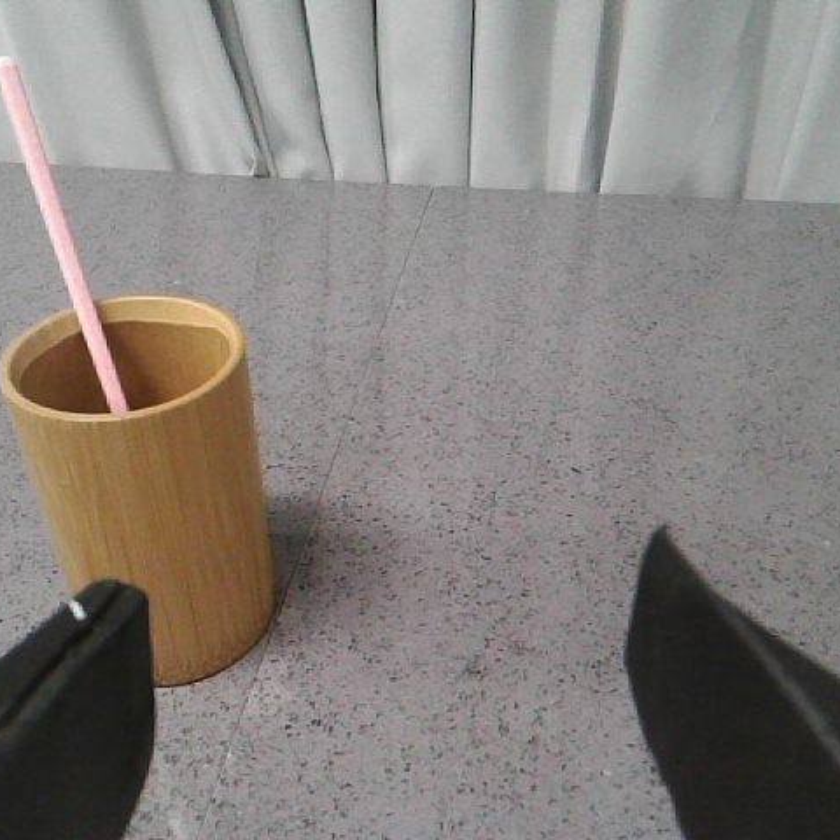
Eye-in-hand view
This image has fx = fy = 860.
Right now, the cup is 183 millimetres from the gripper tips.
